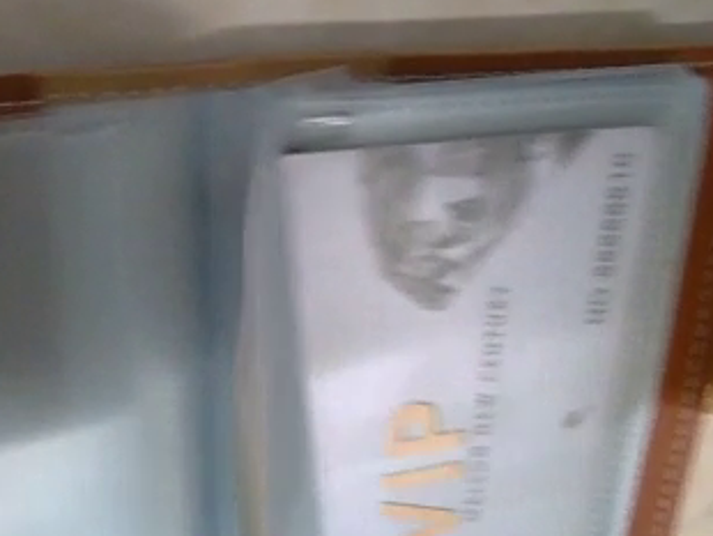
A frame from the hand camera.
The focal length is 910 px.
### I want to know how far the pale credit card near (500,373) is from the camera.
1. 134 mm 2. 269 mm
1

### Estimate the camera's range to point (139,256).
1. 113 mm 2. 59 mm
1

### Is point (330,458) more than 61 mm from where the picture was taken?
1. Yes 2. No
1

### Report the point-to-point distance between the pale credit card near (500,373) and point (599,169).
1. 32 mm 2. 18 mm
1

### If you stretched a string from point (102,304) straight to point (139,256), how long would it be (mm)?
8 mm

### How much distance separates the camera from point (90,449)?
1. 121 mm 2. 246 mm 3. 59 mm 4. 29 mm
1

